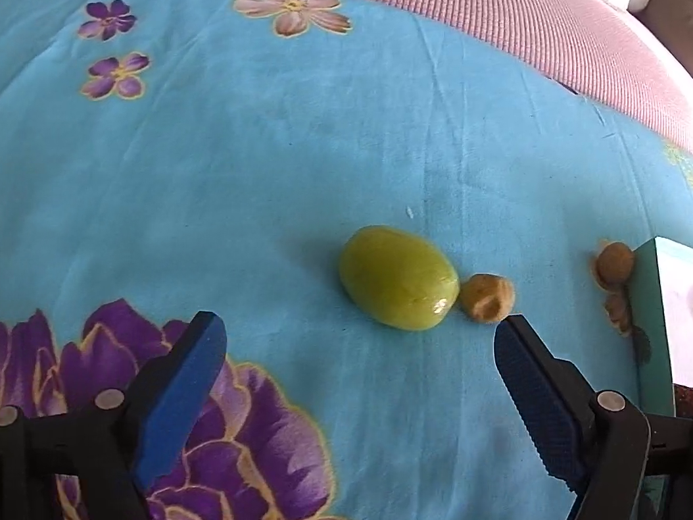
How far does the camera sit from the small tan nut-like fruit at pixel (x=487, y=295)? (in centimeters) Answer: Approximately 16.9cm.
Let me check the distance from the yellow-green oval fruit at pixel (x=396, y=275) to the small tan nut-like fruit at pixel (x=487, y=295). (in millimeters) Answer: Somewhere around 49mm.
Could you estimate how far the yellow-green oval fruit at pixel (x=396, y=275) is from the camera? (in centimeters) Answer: About 15.0cm from the camera.
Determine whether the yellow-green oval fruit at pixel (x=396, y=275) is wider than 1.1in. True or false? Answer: True
